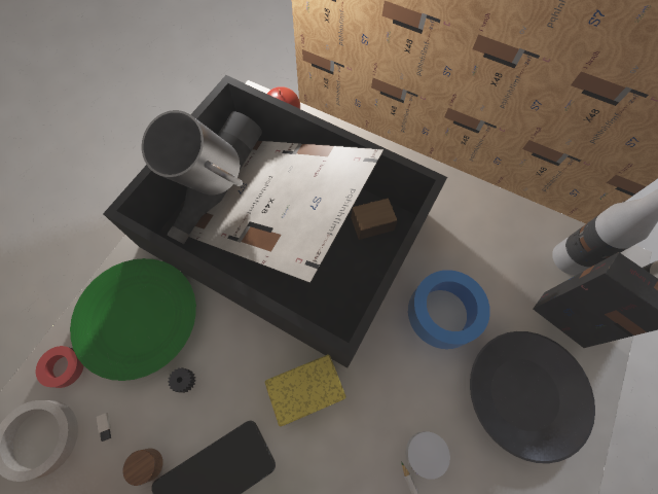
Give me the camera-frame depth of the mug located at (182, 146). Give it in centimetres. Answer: 60.0
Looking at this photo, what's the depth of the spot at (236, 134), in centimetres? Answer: 64.8
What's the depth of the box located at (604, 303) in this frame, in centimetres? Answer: 51.2
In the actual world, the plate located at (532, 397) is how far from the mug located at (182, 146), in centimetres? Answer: 64.0
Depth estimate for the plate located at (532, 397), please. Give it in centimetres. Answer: 58.3
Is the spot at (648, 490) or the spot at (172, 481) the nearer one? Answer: spot at (172, 481)
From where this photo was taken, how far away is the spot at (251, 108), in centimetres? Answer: 68.3
